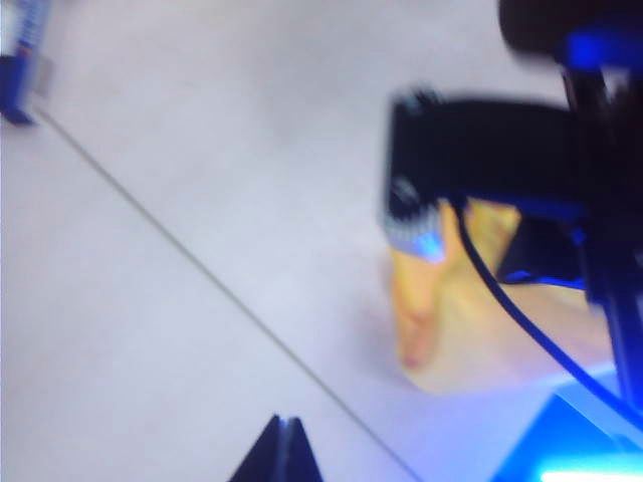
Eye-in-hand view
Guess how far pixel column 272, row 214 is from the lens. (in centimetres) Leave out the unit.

34.8

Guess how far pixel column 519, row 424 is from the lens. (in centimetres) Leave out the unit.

29.9

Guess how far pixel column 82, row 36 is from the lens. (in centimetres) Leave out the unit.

40.4

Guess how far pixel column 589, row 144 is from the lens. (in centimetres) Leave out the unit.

16.0

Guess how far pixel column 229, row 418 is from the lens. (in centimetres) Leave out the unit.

29.8

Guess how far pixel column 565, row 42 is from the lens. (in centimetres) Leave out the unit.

9.5

